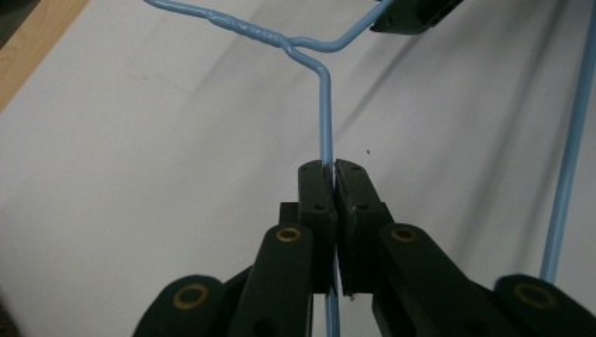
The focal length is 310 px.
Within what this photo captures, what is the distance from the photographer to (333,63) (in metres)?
0.17

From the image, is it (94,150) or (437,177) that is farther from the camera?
(94,150)

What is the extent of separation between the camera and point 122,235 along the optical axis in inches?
7.35

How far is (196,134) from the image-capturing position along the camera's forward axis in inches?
7.43

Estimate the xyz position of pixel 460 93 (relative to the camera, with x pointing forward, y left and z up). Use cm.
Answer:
(15.3, -8.1, 3.8)

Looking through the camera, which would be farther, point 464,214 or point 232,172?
point 232,172

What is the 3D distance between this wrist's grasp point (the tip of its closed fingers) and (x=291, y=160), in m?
0.06

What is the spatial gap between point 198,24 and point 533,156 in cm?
21.0

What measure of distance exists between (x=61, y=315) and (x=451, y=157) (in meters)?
0.24

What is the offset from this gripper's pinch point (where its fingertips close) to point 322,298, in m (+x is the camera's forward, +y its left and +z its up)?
(0.032, -0.002, -0.055)

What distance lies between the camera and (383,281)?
0.07 metres

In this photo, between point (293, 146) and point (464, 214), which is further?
point (293, 146)

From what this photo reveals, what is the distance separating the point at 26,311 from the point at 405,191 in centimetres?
24.4

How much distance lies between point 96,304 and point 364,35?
8.80 inches

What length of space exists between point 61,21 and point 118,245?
22.8 cm

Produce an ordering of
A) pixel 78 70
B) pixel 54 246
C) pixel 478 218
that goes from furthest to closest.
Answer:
1. pixel 78 70
2. pixel 54 246
3. pixel 478 218

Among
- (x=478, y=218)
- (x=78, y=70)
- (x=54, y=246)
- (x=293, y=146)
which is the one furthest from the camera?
(x=78, y=70)

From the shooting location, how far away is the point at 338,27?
0.587 ft

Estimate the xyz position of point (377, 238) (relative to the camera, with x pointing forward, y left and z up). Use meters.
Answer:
(0.065, -0.017, -0.015)

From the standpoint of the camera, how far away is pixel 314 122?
17.0 cm

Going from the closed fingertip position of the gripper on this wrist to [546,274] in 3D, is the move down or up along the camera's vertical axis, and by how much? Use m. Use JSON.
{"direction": "down", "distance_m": 0.037}

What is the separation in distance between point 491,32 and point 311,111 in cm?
10.0

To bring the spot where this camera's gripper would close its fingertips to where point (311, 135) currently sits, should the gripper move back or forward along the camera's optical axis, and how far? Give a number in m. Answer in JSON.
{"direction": "forward", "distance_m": 0.055}

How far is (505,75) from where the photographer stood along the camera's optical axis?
5.86 inches

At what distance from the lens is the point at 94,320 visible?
0.587 feet

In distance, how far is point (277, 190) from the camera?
16.7 cm

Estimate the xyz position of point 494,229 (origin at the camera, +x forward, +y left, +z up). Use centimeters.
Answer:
(13.6, -8.8, -2.7)
